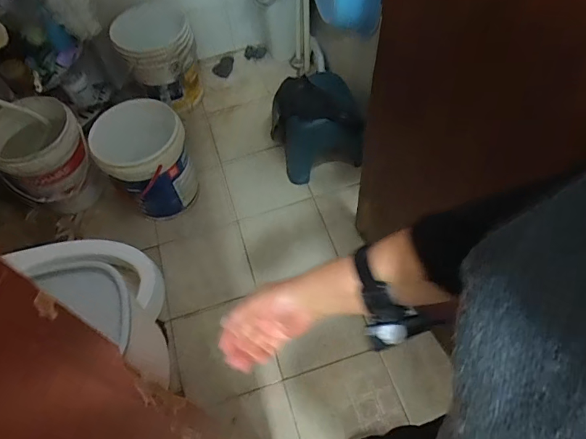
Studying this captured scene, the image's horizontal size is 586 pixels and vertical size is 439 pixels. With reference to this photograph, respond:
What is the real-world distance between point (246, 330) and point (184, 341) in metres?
0.928

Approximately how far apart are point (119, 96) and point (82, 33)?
1.147ft

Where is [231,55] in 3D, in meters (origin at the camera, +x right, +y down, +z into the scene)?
(-0.318, -0.847, 2.204)

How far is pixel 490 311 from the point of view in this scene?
223 mm

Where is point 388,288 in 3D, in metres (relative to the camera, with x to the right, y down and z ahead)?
(0.101, 0.072, 0.448)

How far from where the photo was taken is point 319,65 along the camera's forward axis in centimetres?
209.0

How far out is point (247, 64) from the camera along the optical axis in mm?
2033

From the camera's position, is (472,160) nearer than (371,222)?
Yes

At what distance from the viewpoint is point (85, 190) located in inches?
62.34

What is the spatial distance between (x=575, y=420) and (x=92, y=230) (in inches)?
65.35

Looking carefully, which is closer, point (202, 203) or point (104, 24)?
point (202, 203)

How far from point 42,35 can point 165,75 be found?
19.56 inches

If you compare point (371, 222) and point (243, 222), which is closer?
point (371, 222)

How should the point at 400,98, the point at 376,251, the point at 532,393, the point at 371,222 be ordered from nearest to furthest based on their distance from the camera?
the point at 532,393 → the point at 376,251 → the point at 400,98 → the point at 371,222

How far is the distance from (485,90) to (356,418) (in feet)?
3.022

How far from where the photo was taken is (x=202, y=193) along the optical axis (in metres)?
1.657

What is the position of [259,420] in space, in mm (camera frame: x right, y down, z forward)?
(-94, 573, 1215)

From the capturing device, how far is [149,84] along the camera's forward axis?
183.8 centimetres

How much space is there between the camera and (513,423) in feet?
0.683

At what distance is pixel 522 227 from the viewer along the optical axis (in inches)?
8.35

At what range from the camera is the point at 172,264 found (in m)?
1.546

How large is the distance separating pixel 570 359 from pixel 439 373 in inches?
44.83

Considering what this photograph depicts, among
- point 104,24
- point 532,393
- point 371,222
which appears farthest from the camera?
point 104,24
